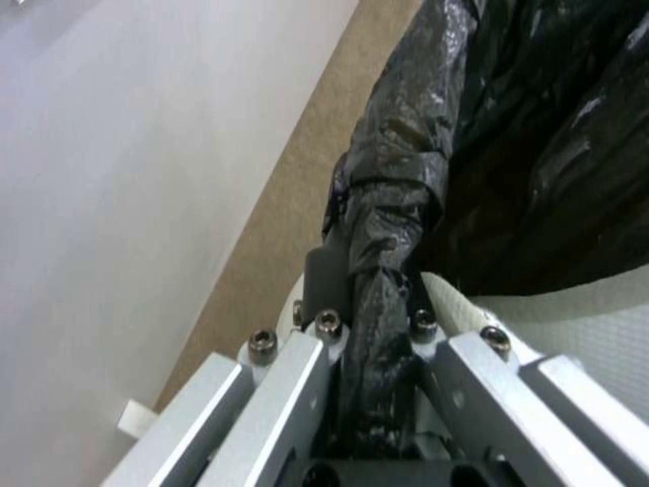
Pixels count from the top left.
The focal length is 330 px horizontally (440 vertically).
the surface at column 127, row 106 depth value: 20.7 cm.
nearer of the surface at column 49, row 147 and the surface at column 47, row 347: The surface at column 49, row 147.
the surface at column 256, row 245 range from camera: 55.3 cm.
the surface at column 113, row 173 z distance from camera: 21.4 cm.
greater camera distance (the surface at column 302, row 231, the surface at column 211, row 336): The surface at column 302, row 231.
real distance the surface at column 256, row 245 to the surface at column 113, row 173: 34.3 cm.
